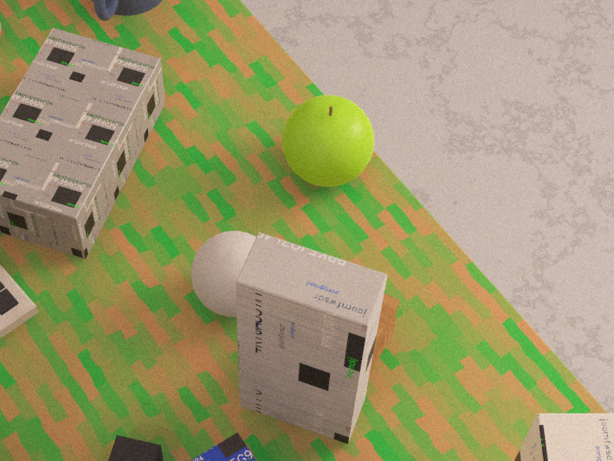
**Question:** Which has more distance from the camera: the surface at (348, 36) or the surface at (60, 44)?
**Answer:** surface at (348, 36)

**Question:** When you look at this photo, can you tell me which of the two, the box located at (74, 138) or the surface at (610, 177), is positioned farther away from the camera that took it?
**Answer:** surface at (610, 177)

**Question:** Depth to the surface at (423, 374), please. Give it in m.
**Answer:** 0.921

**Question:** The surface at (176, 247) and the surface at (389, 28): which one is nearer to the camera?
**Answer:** surface at (176, 247)

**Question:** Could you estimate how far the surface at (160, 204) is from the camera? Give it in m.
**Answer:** 0.996

